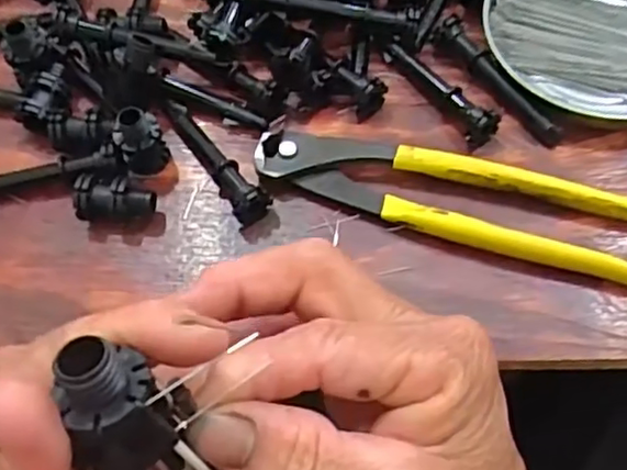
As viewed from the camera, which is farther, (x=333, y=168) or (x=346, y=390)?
(x=333, y=168)

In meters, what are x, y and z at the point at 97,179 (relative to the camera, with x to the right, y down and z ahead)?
(-0.109, -0.028, 0.355)

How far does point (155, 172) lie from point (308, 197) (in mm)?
85

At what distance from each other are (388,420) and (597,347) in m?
0.172

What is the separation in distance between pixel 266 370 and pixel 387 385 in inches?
1.36

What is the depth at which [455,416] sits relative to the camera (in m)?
0.191

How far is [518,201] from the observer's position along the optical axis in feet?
1.184

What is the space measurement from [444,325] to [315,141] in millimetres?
189

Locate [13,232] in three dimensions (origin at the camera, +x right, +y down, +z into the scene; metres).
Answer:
(-0.156, -0.001, 0.366)

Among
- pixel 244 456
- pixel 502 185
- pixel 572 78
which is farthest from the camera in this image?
pixel 572 78

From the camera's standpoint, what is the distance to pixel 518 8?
1.348 feet

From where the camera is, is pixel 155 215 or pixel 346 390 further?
pixel 155 215

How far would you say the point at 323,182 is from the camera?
365mm

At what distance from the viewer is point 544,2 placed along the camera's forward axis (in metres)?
0.412

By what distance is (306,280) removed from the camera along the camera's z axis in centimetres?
21.3

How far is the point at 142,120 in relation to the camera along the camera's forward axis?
1.171 ft

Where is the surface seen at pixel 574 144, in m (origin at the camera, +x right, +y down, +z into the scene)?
(0.144, -0.050, 0.377)

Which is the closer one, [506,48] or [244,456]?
[244,456]

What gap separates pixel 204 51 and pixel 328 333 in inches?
9.32

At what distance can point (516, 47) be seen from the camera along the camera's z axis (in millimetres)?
402

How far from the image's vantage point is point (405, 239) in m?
0.354

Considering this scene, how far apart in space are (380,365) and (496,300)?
0.540ft

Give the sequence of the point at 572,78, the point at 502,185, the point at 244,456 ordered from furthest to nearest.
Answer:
the point at 572,78 > the point at 502,185 > the point at 244,456
